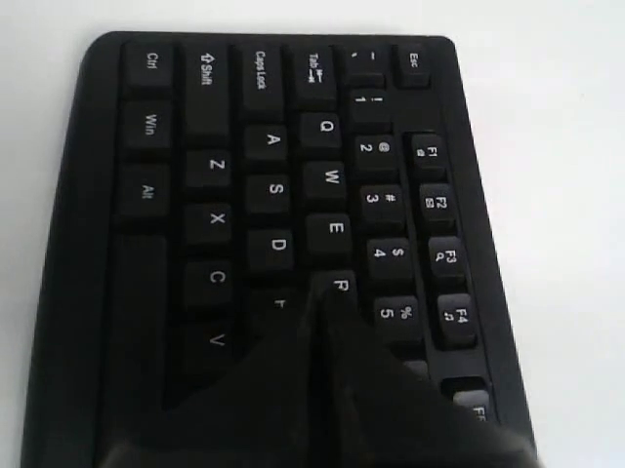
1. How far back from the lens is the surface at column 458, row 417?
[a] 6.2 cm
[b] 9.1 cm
a
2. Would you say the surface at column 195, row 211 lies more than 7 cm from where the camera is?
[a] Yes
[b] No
a
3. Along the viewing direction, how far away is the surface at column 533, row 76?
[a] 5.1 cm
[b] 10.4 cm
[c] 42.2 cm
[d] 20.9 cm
d
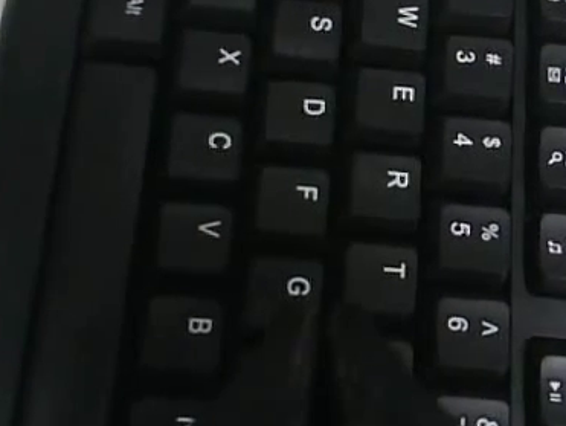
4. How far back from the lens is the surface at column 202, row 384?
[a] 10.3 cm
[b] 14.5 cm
b
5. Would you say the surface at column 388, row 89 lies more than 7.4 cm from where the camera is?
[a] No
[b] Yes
b
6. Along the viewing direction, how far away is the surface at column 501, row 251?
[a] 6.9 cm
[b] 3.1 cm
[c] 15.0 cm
c
